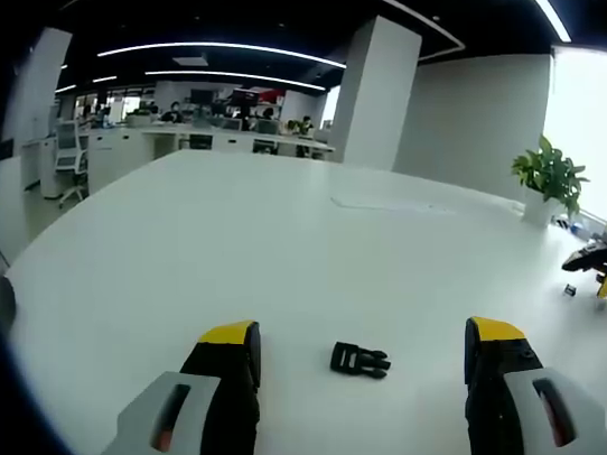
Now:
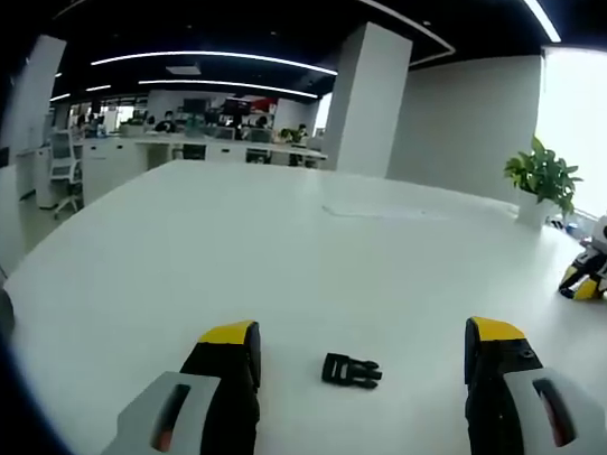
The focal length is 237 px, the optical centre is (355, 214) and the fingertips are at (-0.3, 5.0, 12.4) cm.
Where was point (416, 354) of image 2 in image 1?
[422, 346]
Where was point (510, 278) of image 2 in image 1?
[514, 275]
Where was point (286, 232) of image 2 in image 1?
[293, 222]
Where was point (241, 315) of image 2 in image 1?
[242, 312]
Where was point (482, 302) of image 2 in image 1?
[485, 298]
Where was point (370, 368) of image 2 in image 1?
[378, 357]
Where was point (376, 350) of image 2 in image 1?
[384, 340]
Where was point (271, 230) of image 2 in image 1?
[279, 219]
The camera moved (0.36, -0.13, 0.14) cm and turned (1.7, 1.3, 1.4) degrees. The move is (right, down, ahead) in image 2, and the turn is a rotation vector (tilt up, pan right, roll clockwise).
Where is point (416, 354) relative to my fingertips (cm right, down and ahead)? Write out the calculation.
In image 1: (422, 346)
Lens distortion: too large to triangulate
Depth by eye ≈ 13.1 cm
Right of the camera ≈ 3.9 cm
Down from the camera ≈ 9.1 cm
Offset = (right, down, depth) - fingertips = (3.9, 9.1, 13.1) - (-0.3, 5.0, 12.4) = (4.2, 4.1, 0.7) cm
Between the fingers? no
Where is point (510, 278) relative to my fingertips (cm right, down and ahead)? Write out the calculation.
In image 1: (514, 275)
Lens distortion: too large to triangulate
Depth by eye ≈ 26.3 cm
Right of the camera ≈ 20.9 cm
Down from the camera ≈ 8.6 cm
Offset = (right, down, depth) - fingertips = (20.9, 8.6, 26.3) - (-0.3, 5.0, 12.4) = (21.2, 3.6, 13.9) cm
Between the fingers? no
